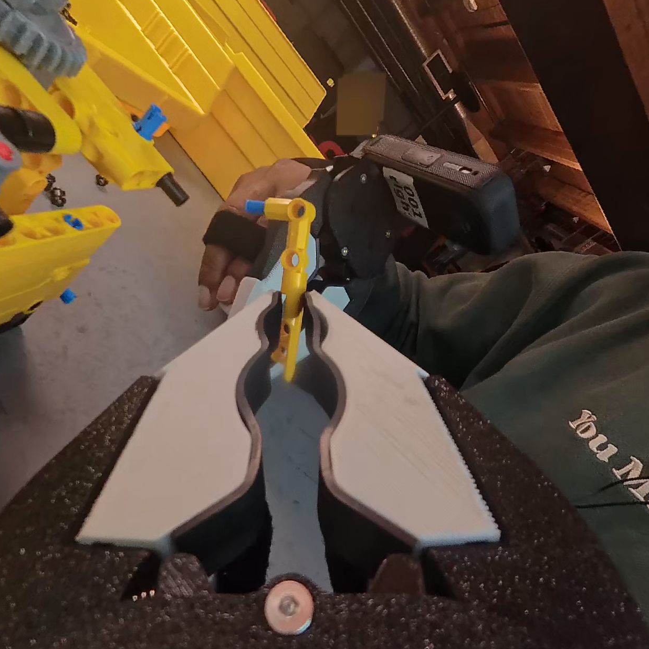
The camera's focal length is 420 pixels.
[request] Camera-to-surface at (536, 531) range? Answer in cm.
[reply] about 6.6 cm
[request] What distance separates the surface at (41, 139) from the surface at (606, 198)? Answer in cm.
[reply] about 518.6 cm
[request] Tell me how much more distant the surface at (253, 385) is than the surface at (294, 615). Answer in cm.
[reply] about 4.6 cm
